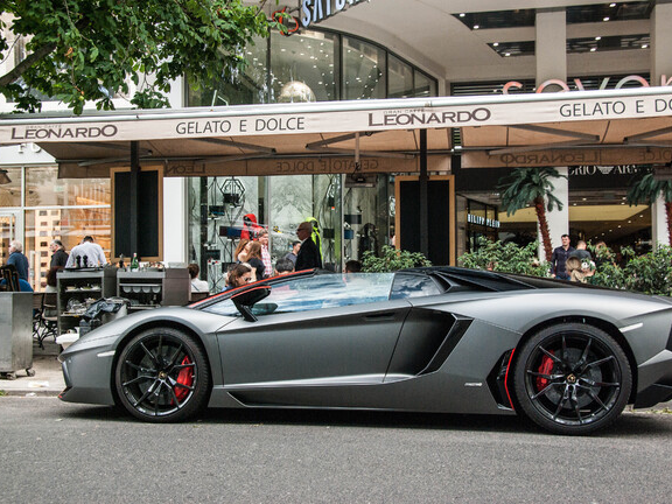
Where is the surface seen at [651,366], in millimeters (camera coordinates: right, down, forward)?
(2059, 750, 4413)

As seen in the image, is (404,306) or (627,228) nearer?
(404,306)

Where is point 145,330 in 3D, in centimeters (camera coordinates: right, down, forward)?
(-143, 59, 512)

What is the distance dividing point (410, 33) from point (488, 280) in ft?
49.5

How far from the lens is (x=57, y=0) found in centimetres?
814

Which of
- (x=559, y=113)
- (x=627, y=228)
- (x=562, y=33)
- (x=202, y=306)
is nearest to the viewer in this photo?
(x=202, y=306)

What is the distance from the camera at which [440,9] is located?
17.2 meters

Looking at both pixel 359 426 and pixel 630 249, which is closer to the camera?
pixel 359 426

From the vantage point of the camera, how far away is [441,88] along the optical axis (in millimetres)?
21737

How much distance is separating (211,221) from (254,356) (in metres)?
11.6

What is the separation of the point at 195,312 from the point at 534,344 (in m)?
2.46

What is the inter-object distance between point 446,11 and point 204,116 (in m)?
11.4

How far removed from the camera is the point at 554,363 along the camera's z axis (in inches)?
177

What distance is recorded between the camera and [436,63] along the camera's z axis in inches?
833

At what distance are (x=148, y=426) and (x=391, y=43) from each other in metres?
15.9

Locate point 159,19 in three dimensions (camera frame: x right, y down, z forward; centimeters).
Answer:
(-230, -303, 888)

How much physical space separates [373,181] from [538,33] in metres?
10.2

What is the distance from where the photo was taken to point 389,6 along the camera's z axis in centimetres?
1694

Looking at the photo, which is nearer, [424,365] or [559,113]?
[424,365]

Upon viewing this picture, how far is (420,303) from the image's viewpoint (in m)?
4.73

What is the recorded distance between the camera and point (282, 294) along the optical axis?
5104 mm

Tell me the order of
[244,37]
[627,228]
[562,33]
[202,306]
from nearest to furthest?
1. [202,306]
2. [244,37]
3. [562,33]
4. [627,228]

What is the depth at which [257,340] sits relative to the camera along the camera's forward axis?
4.87 meters
